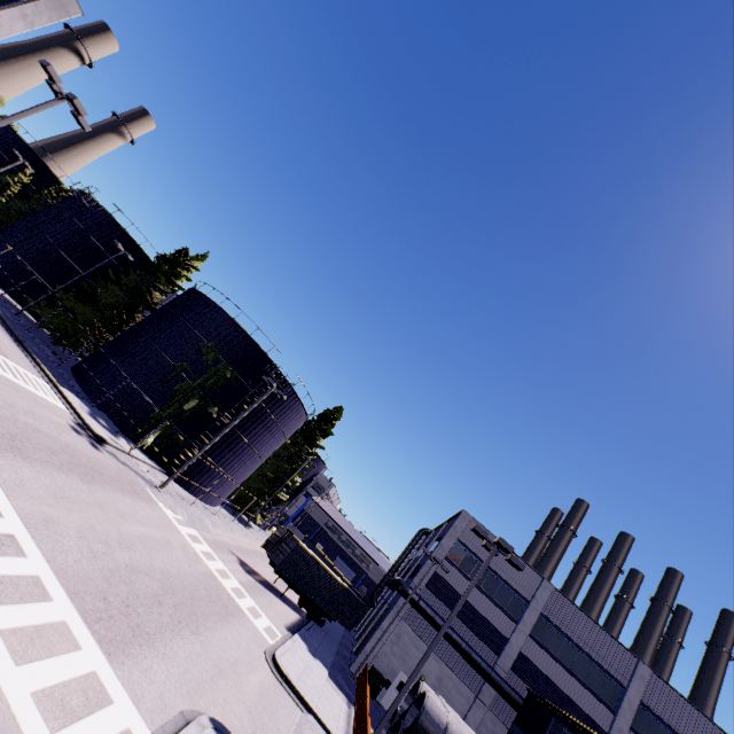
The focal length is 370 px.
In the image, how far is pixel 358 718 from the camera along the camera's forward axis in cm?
1831

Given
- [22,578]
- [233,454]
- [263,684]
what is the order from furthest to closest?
[233,454] → [263,684] → [22,578]

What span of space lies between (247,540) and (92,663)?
2996cm

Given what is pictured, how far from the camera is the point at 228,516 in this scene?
3741 cm

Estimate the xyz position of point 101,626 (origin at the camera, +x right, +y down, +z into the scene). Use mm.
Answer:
(-6901, 6752, 9539)

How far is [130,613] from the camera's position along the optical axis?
11.0 meters

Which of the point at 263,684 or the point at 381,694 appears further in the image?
the point at 381,694

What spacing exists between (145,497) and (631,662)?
36.6 meters

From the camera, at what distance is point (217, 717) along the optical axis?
10.5 meters

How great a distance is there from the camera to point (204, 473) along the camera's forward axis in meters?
31.0

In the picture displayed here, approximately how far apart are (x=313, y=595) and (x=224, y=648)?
17.4m

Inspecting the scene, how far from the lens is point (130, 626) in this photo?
1050 cm

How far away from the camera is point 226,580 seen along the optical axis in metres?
20.9

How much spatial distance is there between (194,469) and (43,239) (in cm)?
2913

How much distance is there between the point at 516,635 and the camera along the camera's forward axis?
28.4 m

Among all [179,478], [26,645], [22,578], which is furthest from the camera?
[179,478]

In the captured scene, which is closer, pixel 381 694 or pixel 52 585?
pixel 52 585

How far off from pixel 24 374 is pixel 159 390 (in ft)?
29.9

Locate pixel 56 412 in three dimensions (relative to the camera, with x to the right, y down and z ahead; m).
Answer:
(-16.91, 2.47, 20.00)

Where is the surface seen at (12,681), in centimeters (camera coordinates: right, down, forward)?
(-632, 561, 654)

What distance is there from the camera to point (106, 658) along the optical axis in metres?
8.79

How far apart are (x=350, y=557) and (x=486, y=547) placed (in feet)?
217

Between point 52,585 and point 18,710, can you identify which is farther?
point 52,585
